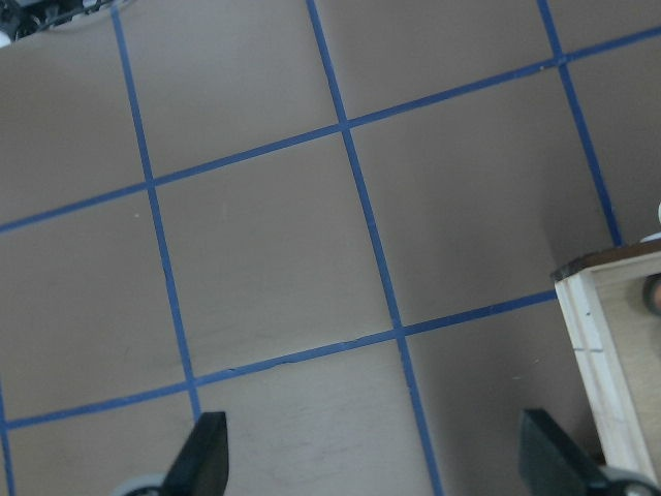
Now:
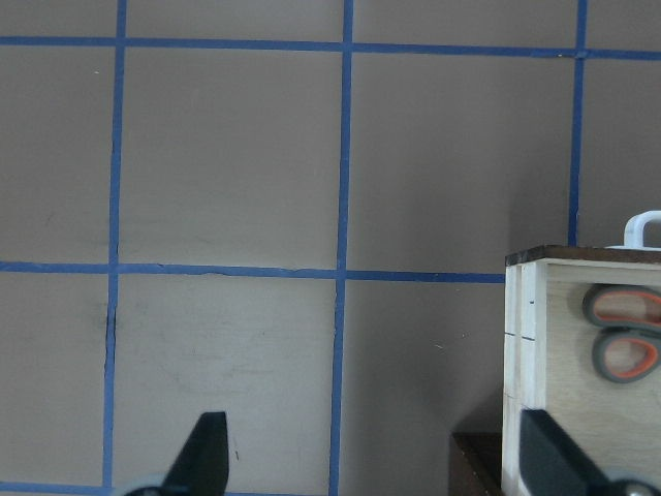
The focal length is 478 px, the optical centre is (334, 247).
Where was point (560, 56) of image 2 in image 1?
[542, 69]
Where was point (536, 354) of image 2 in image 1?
[609, 365]
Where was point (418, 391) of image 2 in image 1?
[510, 428]
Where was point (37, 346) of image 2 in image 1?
[141, 475]
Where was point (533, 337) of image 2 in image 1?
[601, 348]
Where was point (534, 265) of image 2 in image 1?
[578, 277]
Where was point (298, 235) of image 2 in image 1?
[349, 306]
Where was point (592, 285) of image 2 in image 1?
[646, 278]
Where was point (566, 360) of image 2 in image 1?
[646, 360]
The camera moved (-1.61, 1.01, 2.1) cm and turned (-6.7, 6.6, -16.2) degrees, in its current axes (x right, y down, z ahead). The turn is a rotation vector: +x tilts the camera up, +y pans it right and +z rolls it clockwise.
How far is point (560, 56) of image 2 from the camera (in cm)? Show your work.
In image 1: (542, 69)
Lens distortion: small
Corrected for the turn = (542, 69) rotated by (6.7, -6.6, 16.2) degrees = (536, 72)
Parallax in x = 536 - 560 = -24 px
Pixels from centre = 536 - 334 = 202 px
Depth = (focal length * move right - pixels from centre * move ahead) / parallax = (478 * (-1.61) - 202 * 2.1) / (-24) = (-769.58 - 424.2) / (-24) = -1193.78 / (-24) = 49.7 cm
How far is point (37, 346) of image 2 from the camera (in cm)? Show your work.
In image 1: (141, 475)
Lens distortion: small
Corrected for the turn = (141, 475) rotated by (6.7, -6.6, 16.2) degrees = (33, 351)
Parallax in y = 351 - 346 = 5 px, too small to triangulate
Depth by eye ≈ 50.8 cm
